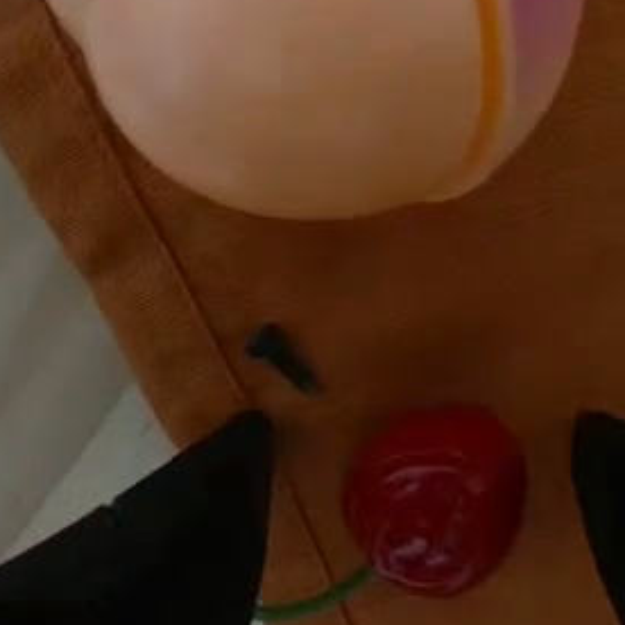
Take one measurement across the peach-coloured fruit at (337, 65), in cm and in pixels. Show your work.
Physical size ≈ 4.5 cm
Opposite edges: (89, 65), (567, 65)
Size in pixels = 567 - 89 = 478 px
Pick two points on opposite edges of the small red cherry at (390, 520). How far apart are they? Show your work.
Physical size ≈ 2.1 cm
Opposite edges: (379, 433), (400, 587)
Size in pixels = √((400 - 379)² + (587 - 433)²) = 155 px
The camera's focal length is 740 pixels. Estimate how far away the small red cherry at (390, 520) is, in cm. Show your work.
Distance from the camera = focal length · physical size / size in pixels = 740 · 2.1 / 155 = 10.0 cm
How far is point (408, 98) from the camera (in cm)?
6.2
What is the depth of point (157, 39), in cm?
6.0
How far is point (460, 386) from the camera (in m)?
0.106
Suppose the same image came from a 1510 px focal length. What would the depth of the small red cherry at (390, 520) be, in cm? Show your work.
Distance from the camera = focal length · physical size / size in pixels = 1510 · 2.1 / 155 = 20.5 cm
